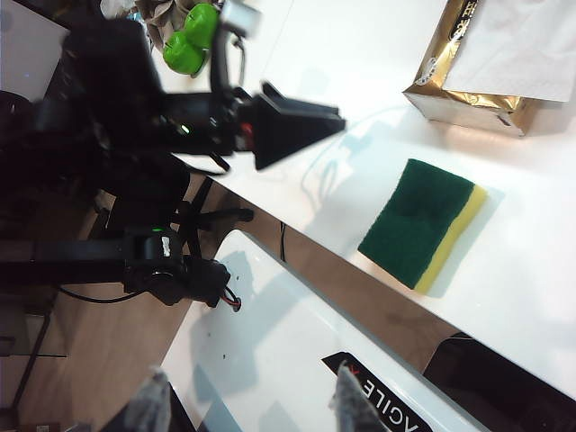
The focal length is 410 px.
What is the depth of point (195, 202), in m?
2.25
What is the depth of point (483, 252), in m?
0.34
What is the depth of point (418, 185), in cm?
36.9
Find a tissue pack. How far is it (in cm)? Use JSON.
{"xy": [507, 114], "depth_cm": 31.0}
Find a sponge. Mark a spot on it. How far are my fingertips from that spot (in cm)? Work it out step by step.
Where the fingertips would meet: at (254, 374), depth ≈ 9.6 cm
Sponge: at (433, 204), depth ≈ 35.4 cm
Forward = object depth - fingertip depth = 35.4 - 9.6 = 25.8 cm
Right of the fingertips ≈ 13.0 cm
Down from the fingertips ≈ -4.6 cm
Total distance = √(forward² + right² + down²) = √(25.8² + 13.0² + (-4.6)²) = 29.3 cm
